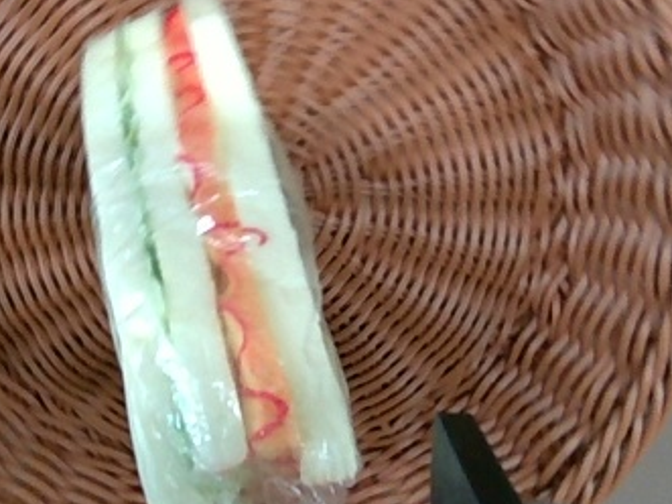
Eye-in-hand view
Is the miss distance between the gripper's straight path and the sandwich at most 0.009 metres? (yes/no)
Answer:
no
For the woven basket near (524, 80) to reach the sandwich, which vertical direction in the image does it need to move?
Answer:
down
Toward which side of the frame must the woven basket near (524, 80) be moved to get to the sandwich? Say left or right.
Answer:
left
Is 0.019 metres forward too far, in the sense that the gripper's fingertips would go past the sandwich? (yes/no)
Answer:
no
